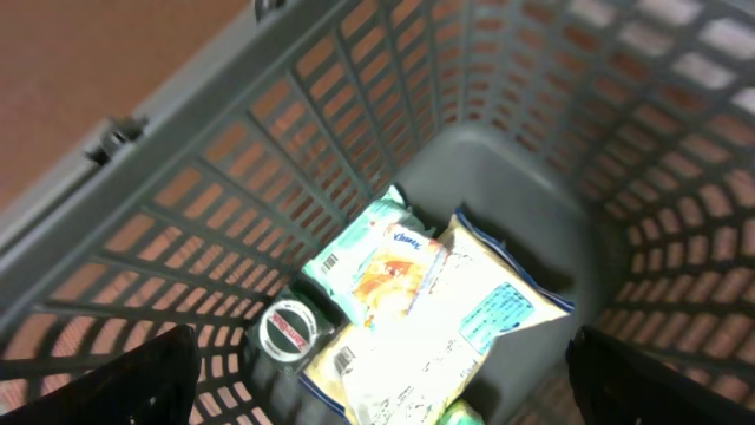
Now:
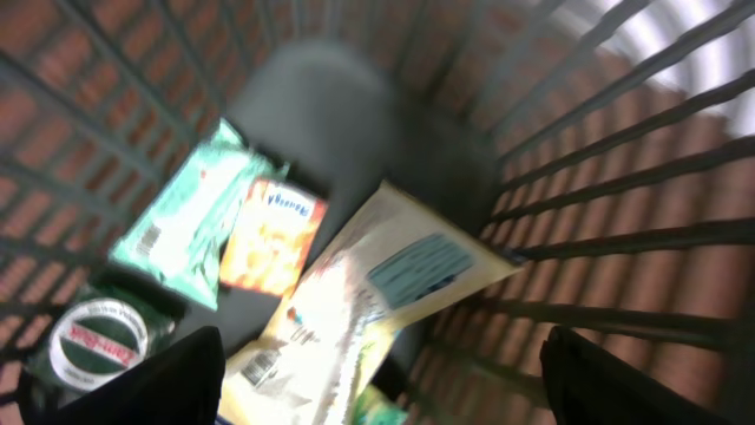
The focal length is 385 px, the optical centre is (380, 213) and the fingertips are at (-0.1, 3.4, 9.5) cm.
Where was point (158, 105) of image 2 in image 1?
[346, 163]
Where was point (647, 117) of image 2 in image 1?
out of view
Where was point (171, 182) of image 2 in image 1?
[349, 225]
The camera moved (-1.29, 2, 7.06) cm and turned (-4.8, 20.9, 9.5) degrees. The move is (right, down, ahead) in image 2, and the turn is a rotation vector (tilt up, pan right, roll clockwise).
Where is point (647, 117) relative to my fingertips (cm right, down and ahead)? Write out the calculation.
Same point in image 1: out of view, so can't triangulate
Estimated depth ≈ 20.1 cm
Right of the camera ≈ 14.1 cm
Down from the camera ≈ -5.1 cm
From the fingertips = (right, down, depth) − fingertips = (14.1, -5.1, 20.1) − (-0.1, 3.4, 9.5) = (14.2, -8.5, 10.6) cm
Would closing now pinch that exact spot? no
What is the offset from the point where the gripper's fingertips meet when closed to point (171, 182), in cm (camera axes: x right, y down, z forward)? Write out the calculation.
Same point in image 1: (349, 225)
Lens distortion: small
Corrected for the turn = (349, 225) rotated by (4.8, -20.9, -9.5) degrees = (197, 210)
Parallax in y = 210 − 182 = 28 px
Pixels from centre = 210 − 213 = -3 px
Depth = (focal length × move down − pixels from centre × move ahead) / parallax = (385 × 2 − (-3) × 7.06) / 28 = (770 − (-21.18)) / 28 = 791.18 / 28 = 28.3 cm
Right of the camera = (x − centre x) × depth / focal length = (171 − 380) × 28.3 / 385 = -15.4 cm
Down from the camera = (y − centre y) × depth / focal length = (182 − 213) × 28.3 / 385 = -2.3 cm
From the fingertips = (right, down, depth) − fingertips = (-15.4, -2.3, 28.3) − (-0.1, 3.4, 9.5) = (-15.3, -5.7, 18.8) cm
Would closing now pinch that exact spot? no
